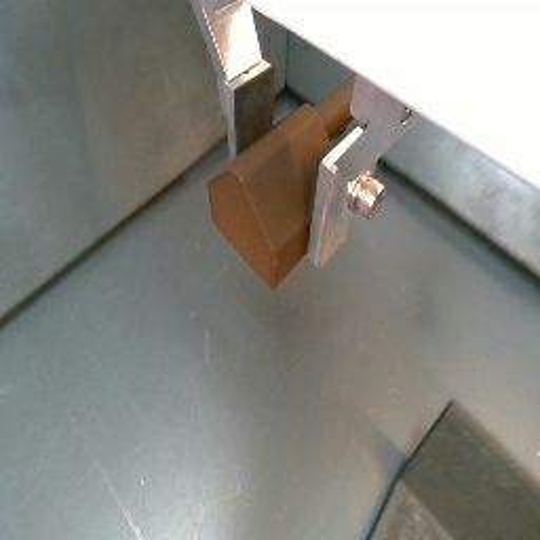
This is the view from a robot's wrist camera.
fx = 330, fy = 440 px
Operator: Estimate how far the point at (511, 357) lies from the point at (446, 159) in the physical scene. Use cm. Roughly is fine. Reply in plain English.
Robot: Straight line: 11 cm.
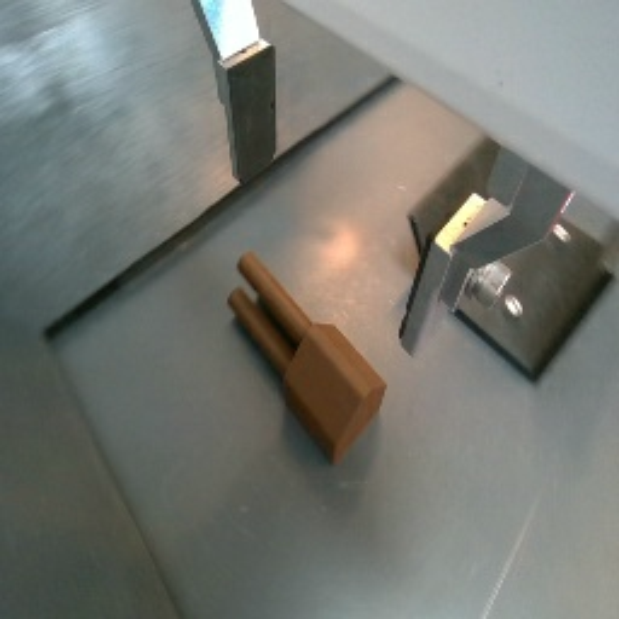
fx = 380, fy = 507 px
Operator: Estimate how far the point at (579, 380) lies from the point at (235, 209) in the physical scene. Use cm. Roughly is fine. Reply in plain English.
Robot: Straight line: 25 cm.
